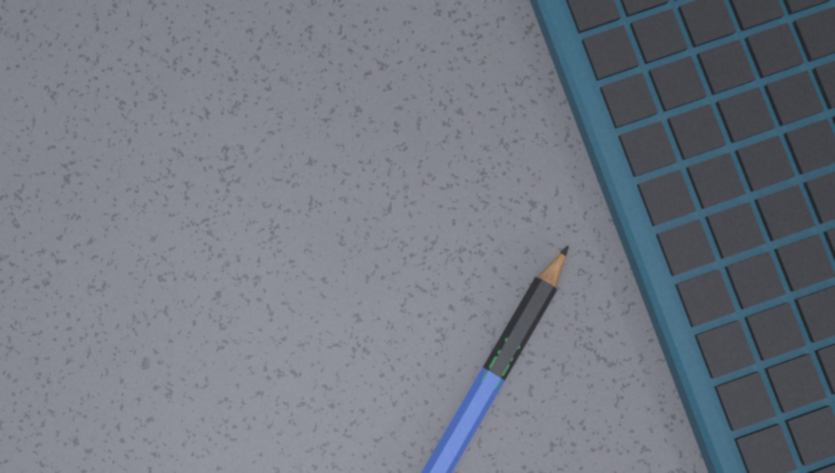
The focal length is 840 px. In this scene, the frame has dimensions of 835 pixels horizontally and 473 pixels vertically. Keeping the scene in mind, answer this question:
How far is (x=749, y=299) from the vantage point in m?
0.29

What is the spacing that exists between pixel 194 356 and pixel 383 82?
0.411ft

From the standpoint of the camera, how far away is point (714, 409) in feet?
0.96

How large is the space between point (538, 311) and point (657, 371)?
1.99 inches

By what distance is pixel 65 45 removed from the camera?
0.32m

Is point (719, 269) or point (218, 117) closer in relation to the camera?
point (719, 269)

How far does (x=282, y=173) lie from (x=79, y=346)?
98 millimetres

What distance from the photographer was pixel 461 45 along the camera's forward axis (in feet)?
1.06

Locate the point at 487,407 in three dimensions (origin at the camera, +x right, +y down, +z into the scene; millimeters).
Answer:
(25, 62, 301)

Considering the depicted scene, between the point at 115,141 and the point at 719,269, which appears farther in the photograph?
the point at 115,141

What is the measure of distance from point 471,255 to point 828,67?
14.7 centimetres

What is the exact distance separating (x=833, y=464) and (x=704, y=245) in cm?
8.7

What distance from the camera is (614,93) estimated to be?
0.30 metres

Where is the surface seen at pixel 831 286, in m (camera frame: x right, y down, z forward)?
(0.148, 0.018, 0.298)

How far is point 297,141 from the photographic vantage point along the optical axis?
319mm

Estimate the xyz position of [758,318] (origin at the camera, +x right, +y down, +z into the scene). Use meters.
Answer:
(0.120, 0.029, 0.294)

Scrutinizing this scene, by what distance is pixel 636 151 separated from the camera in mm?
301

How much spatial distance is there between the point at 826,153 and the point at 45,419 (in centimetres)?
30.0

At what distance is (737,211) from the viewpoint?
298 millimetres

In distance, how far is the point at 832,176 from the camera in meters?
0.30
